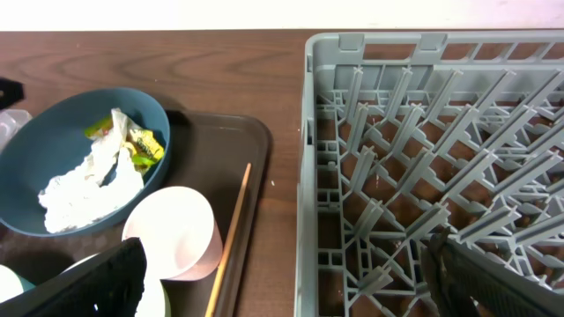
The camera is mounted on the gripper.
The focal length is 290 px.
> how should the end effector move to reach the chopstick, relative to itself
Measure in meters. Use a full sentence.
Expressed in the hand's own frame, the displacement to the chopstick is 0.065 m left, 0.172 m down and 0.118 m forward.
> Figure out the distance from the fingertips to the pinkish-white cup. Measure in meters. Tell me briefly.
Distance from the fingertips to the pinkish-white cup: 0.173 m.
> whats the distance to the black tray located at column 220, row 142 from the gripper fingers
Measure in meters. Use a full sentence.
The gap from the gripper tips to the black tray is around 0.303 m.
